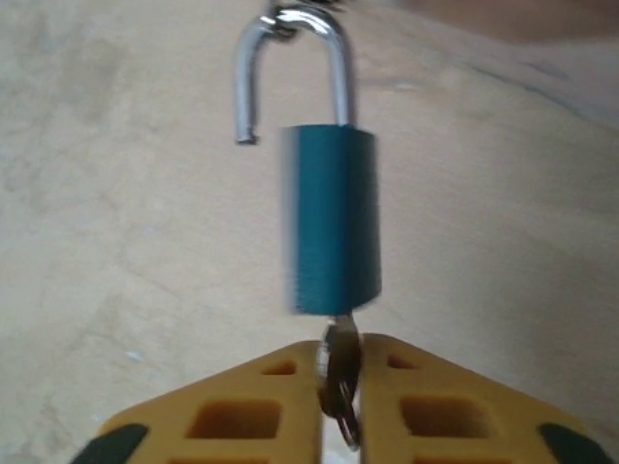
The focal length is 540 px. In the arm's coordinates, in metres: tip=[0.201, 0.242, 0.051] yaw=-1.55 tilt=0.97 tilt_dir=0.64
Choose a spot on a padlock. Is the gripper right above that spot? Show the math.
Padlock: pixel (333, 221)
Where the gripper would land: (453, 362)
Offset right in the image ≈ 0.013 m, ignoring height (the point only appears left of the landing spot because of the viewpoint)
Offset up in the image ≈ 0.023 m
Image right, in the arm's axes = (cos(yaw), sin(yaw)) = (cos(-1.55), sin(-1.55)) = (0.021, -1.000)
Image up, in the arm's axes = (-sin(yaw), cos(yaw)) = (1.000, 0.021)
Move = offset right · image right + offset up · image up = 0.013 · (0.021, -1.000) + 0.023 · (1.000, 0.021) = (0.023, -0.013) m
Goal = tip + move = (0.201, 0.242) + (0.023, -0.013) = (0.224, 0.229) m
Distance to move = √(0.023² + (-0.013)²) = 0.026 m
Lined up (within 0.02 m)? 0.026 ≥ 0.02, so no
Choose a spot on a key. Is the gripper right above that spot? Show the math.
Key: pixel (341, 370)
Where the gripper would land: (453, 362)
Offset right in the image ≈ 0.007 m, ignoring height (the point only appears left of the landing spot because of the viewpoint)
Offset up in the image ≈ 0.002 m
Image right, in the arm's axes = (cos(yaw), sin(yaw)) = (cos(-1.55), sin(-1.55)) = (0.021, -1.000)
Image up, in the arm's axes = (-sin(yaw), cos(yaw)) = (1.000, 0.021)
Move = offset right · image right + offset up · image up = 0.007 · (0.021, -1.000) + 0.002 · (1.000, 0.021) = (0.002, -0.007) m
Goal = tip + move = (0.201, 0.242) + (0.002, -0.007) = (0.203, 0.235) m
Distance to move = √(0.002² + (-0.007)²) = 0.007 m
Lined up (within 0.02 m)? 0.007 < 0.02, so yes
